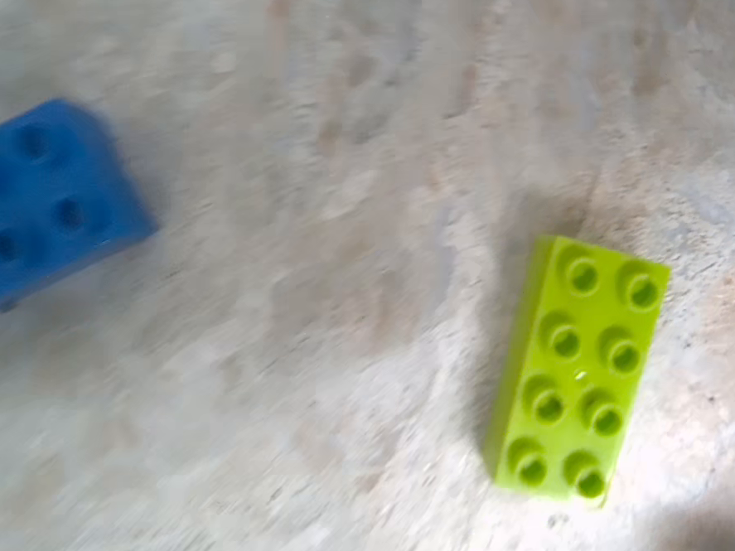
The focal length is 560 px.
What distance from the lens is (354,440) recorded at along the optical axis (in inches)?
6.01

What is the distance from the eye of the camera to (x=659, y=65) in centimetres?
14.2

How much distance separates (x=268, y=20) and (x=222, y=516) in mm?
122

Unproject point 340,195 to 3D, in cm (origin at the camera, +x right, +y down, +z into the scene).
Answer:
(-0.6, -1.9, 14.7)

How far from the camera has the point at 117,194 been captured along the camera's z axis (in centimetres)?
13.6

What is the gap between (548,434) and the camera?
0.444 feet

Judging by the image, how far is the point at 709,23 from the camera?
0.14m

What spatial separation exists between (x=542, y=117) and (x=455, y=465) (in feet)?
0.30

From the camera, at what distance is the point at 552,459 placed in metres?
0.14

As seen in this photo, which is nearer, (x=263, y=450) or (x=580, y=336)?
(x=580, y=336)

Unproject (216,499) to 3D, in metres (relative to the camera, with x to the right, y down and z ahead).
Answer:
(-0.040, 0.058, 0.155)

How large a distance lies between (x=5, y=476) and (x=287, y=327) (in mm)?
83

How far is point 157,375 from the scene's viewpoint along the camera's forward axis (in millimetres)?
152

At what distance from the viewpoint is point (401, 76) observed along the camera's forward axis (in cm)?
14.3

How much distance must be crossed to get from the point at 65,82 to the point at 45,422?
0.08 meters

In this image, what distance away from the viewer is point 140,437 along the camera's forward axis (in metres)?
0.15

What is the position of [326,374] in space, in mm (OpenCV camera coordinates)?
(-10, 26, 151)

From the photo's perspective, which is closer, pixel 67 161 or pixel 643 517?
pixel 67 161

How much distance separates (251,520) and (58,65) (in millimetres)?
119

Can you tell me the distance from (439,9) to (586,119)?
0.151ft
